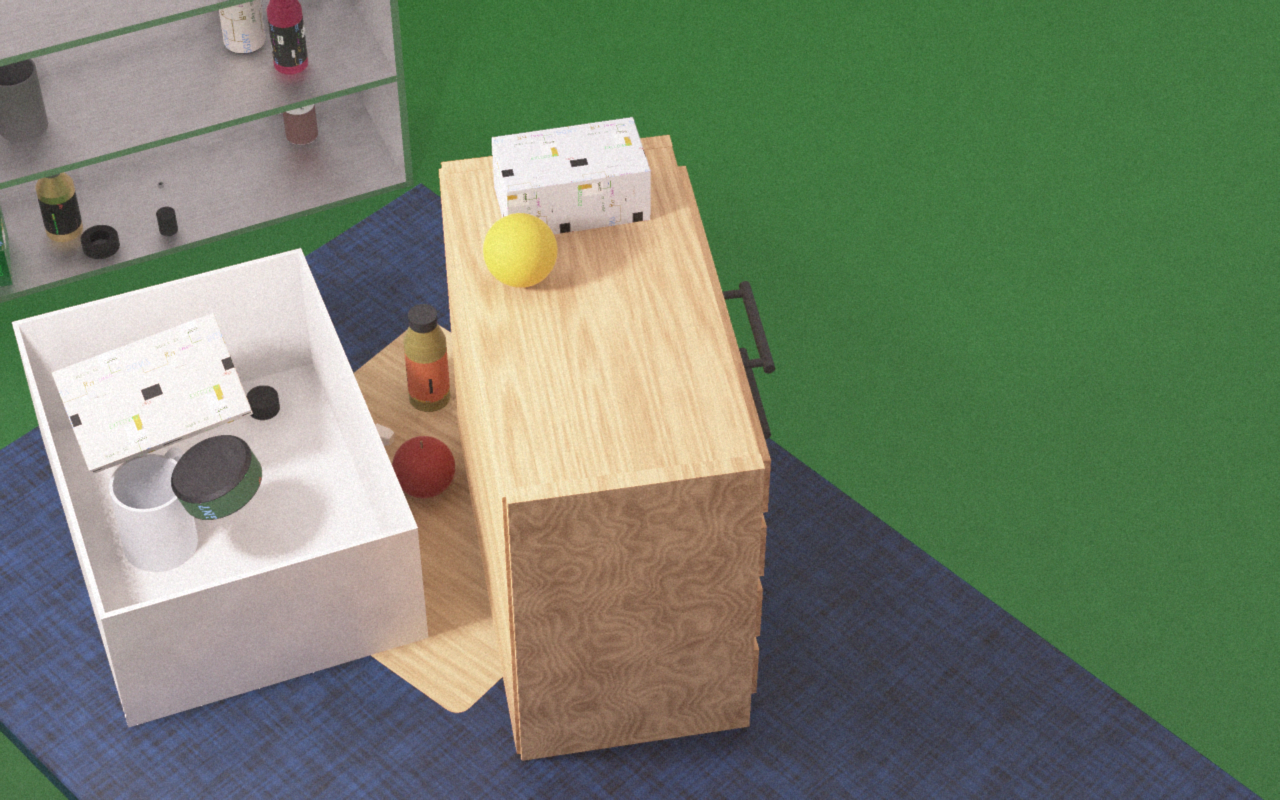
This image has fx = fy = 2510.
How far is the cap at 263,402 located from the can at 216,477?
24 cm.
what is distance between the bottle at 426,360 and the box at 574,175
41 cm.
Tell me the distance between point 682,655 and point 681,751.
13 cm.
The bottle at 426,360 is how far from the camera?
261 cm.
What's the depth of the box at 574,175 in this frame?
227 cm.
